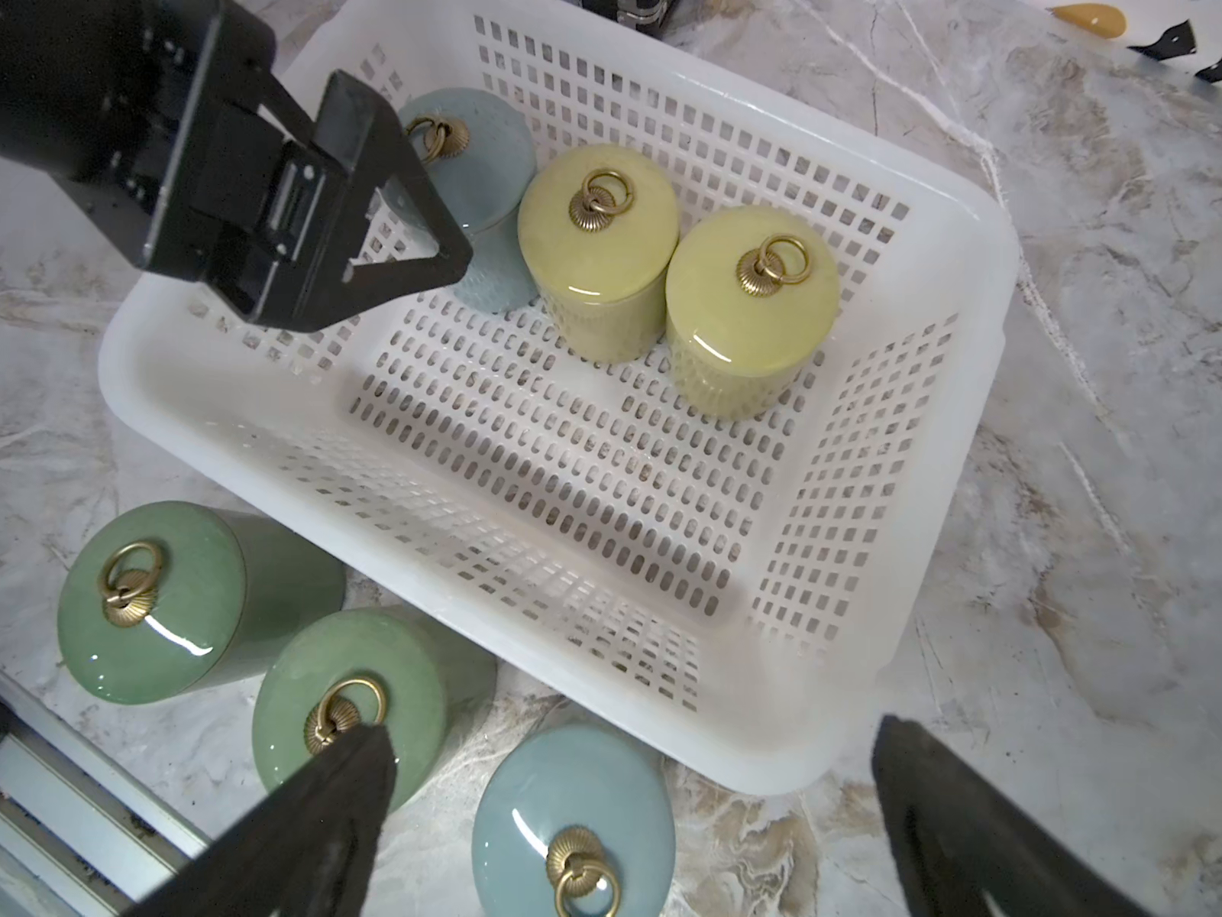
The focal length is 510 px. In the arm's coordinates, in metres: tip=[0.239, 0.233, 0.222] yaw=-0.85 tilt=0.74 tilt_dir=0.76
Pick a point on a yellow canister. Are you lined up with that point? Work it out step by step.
Yellow canister: pixel (751, 275)
Where the gripper would land if lowered straight down: (649, 675)
Error right in the image ≈ 0.047 m
Error up in the image ≈ 0.160 m
Image right, in the arm's axes = (cos(yaw), sin(yaw)) = (cos(-0.85), sin(-0.85)) = (0.660, -0.751)
Image up, in the arm's axes = (-sin(yaw), cos(yaw)) = (0.751, 0.660)
Move = error right × image right + error up × image up = 0.047 × (0.660, -0.751) + 0.160 × (0.751, 0.660) = (0.151, 0.070) m
New position = tip + move = (0.239, 0.233) + (0.151, 0.070) = (0.390, 0.303) m
Length of the move = √(0.151² + 0.070²) = 0.166 m
Lined up (within 0.02 m)? 0.166 ≥ 0.02, so no
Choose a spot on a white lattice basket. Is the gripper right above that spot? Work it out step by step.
White lattice basket: pixel (690, 565)
Where the gripper would land if lowered straight down: (649, 675)
Error right in the image ≈ 0.024 m
Error up in the image ≈ 0.048 m
Image right, in the arm's axes = (cos(yaw), sin(yaw)) = (cos(-0.85), sin(-0.85)) = (0.660, -0.751)
Image up, in the arm's axes = (-sin(yaw), cos(yaw)) = (0.751, 0.660)
Move = error right × image right + error up × image up = 0.024 × (0.660, -0.751) + 0.048 × (0.751, 0.660) = (0.052, 0.014) m
New position = tip + move = (0.239, 0.233) + (0.052, 0.014) = (0.291, 0.247) m
Length of the move = √(0.052² + 0.014²) = 0.054 m
Lined up (within 0.02 m)? 0.054 ≥ 0.02, so no
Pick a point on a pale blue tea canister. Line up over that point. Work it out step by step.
Pale blue tea canister: pixel (466, 128)
Where the gripper would land if lowered straight down: (649, 675)
Error right in the image ≈ -0.086 m
Error up in the image ≈ 0.231 m
Image right, in the arm's axes = (cos(yaw), sin(yaw)) = (cos(-0.85), sin(-0.85)) = (0.660, -0.751)
Image up, in the arm's axes = (-sin(yaw), cos(yaw)) = (0.751, 0.660)
Move = error right × image right + error up × image up = -0.086 × (0.660, -0.751) + 0.231 × (0.751, 0.660) = (0.117, 0.217) m
New position = tip + move = (0.239, 0.233) + (0.117, 0.217) = (0.356, 0.450) m
Length of the move = √(0.117² + 0.217²) = 0.247 m
Lined up already (within 0.02 m)? 0.247 ≥ 0.02, so no
